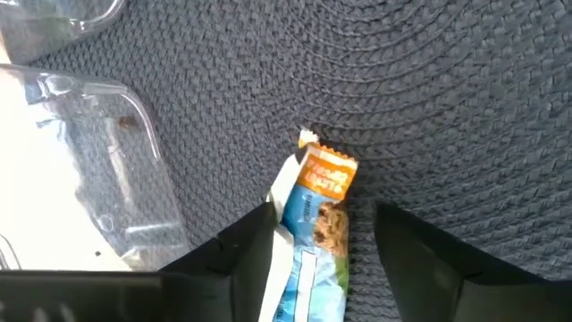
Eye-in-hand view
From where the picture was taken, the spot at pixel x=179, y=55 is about 12.7 centimeters away.
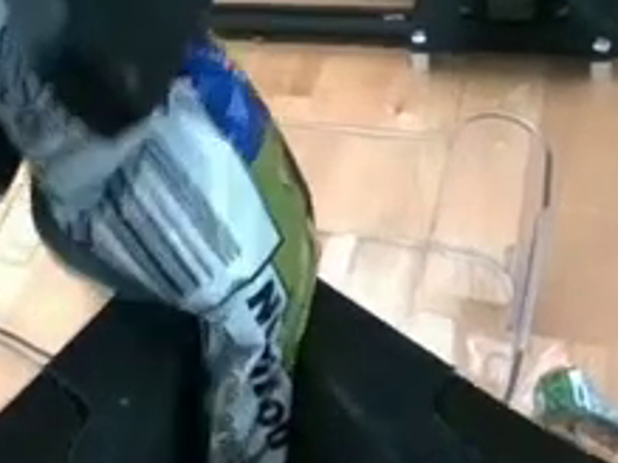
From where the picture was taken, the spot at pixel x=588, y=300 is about 51.8 centimeters away.
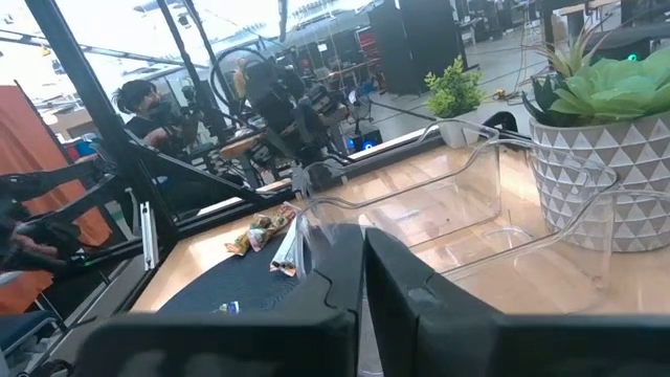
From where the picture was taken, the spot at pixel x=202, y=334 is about 3.4 centimeters away.
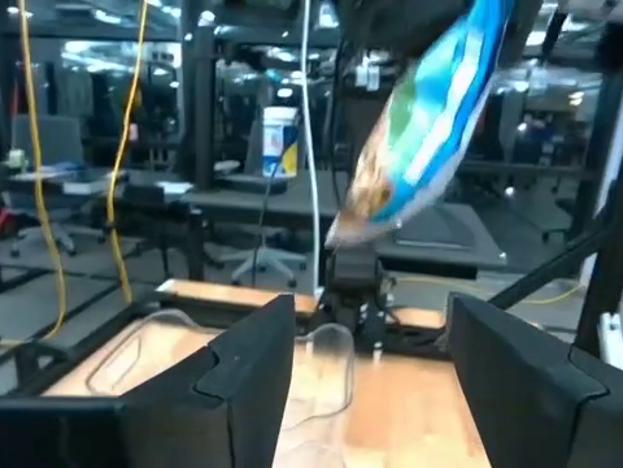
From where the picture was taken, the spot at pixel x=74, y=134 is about 352.4 centimeters away.
